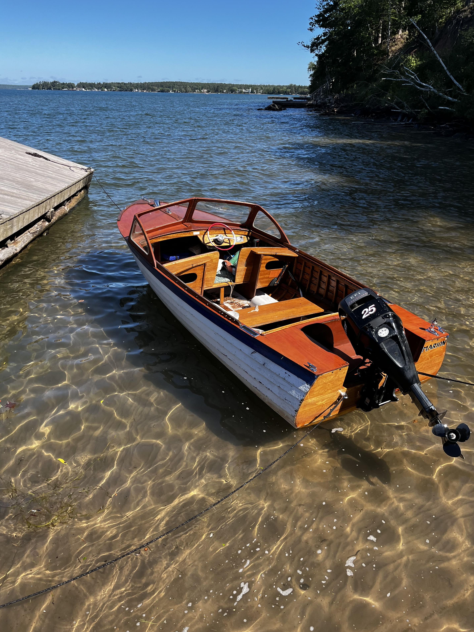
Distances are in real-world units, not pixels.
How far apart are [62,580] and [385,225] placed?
1271cm

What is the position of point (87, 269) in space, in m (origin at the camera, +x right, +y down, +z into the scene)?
(-3.68, -1.13, 10.08)

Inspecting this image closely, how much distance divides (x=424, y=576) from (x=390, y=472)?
1.23m

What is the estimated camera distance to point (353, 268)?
33.5ft

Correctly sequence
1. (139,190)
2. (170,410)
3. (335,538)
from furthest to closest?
(139,190)
(170,410)
(335,538)

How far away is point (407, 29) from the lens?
51.3 meters

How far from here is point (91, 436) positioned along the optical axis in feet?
18.2

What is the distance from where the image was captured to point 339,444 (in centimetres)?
539

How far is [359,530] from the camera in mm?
4359

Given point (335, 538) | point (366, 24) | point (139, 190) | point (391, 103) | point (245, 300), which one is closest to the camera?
point (335, 538)

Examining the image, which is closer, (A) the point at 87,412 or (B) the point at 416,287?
(A) the point at 87,412

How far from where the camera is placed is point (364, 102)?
5077cm

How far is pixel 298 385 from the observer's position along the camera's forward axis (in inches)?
189

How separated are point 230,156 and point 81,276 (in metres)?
18.8

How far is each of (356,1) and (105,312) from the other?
6655cm

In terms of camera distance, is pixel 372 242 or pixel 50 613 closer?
pixel 50 613

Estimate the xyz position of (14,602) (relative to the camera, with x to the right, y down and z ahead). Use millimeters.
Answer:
(-2055, 2640, 3790)

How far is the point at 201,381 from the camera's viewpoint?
255 inches

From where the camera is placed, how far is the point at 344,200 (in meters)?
16.2

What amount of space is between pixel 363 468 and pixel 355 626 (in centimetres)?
179

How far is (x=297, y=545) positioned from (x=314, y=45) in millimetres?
75278

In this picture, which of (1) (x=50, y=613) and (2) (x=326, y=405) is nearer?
(1) (x=50, y=613)

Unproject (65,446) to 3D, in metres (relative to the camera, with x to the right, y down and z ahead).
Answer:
(-2.25, 1.71, 5.38)
